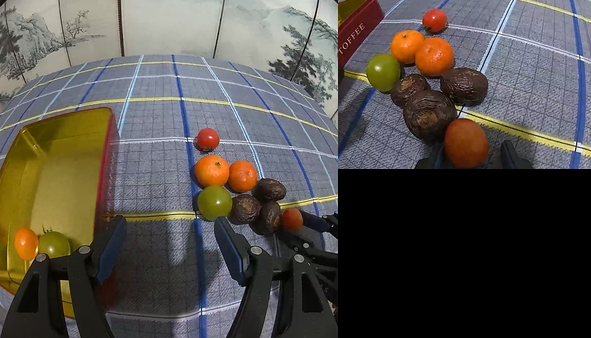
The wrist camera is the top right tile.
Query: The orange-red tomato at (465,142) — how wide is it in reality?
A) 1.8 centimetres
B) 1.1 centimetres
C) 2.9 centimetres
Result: C)
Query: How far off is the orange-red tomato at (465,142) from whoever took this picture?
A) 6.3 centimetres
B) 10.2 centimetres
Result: B)
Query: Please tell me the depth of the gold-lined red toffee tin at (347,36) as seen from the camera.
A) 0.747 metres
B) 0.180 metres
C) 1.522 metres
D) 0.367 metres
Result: B)
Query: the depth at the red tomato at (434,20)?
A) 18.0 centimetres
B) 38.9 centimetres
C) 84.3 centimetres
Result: A)
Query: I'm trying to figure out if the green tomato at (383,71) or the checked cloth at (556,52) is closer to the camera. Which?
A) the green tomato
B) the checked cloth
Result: A)
